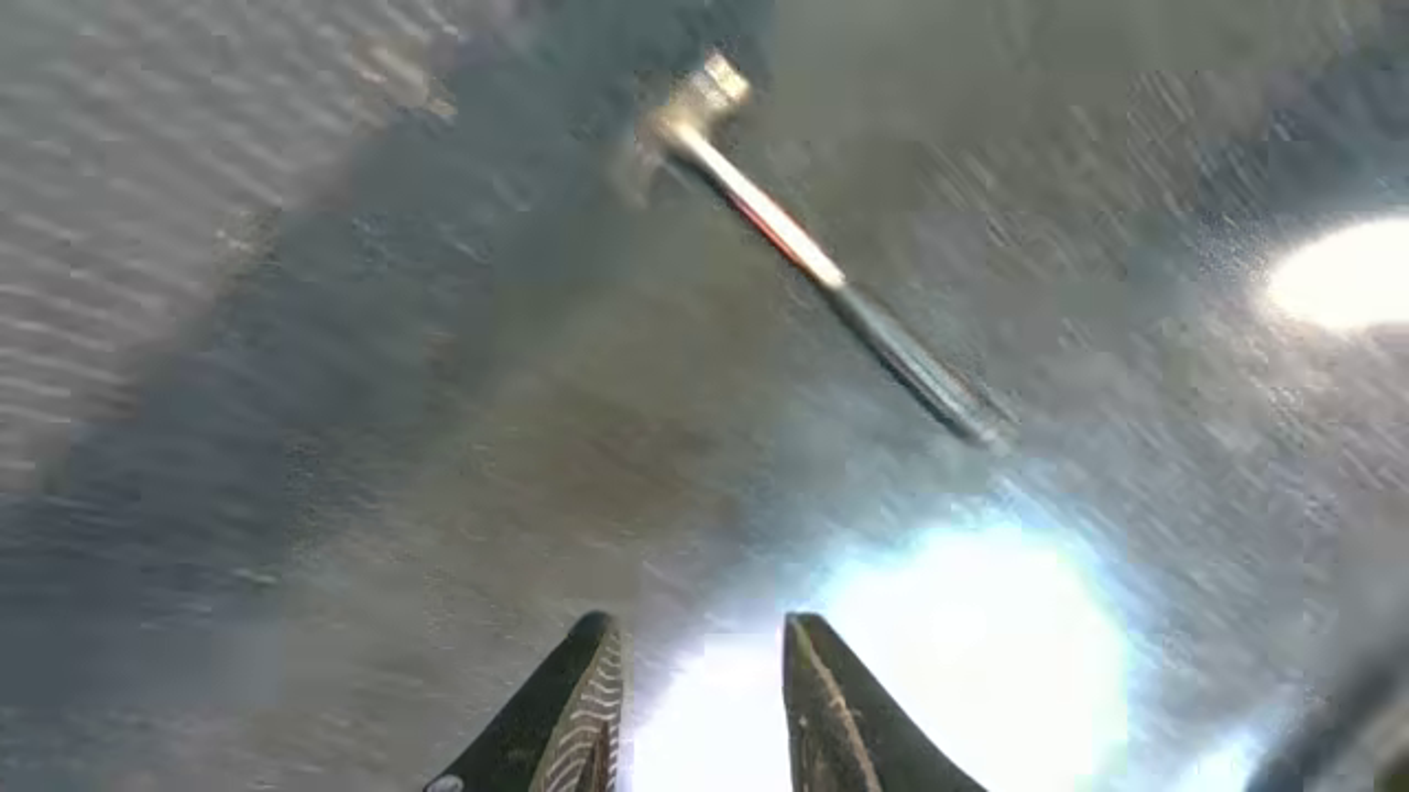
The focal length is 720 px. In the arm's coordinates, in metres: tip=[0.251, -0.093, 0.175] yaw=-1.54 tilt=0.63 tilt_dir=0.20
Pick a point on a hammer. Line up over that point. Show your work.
Hammer: pixel (813, 249)
Spot straight below the gripper: (762, 541)
Error right in the image ~ 0.020 m
Error up in the image ~ 0.116 m
Image right, in the arm's axes = (cos(yaw), sin(yaw)) = (cos(-1.54), sin(-1.54)) = (0.031, -1.000)
Image up, in the arm's axes = (-sin(yaw), cos(yaw)) = (1.000, 0.031)
Move = error right * image right + error up * image up = 0.020 * (0.031, -1.000) + 0.116 * (1.000, 0.031) = (0.117, -0.016) m
Target = tip + move = (0.251, -0.093) + (0.117, -0.016) = (0.368, -0.109) m
Distance to move = sqrt(0.117**2 + (-0.016)**2) = 0.118 m
Lined up already (within 0.02 m)? 0.118 >= 0.02, so no
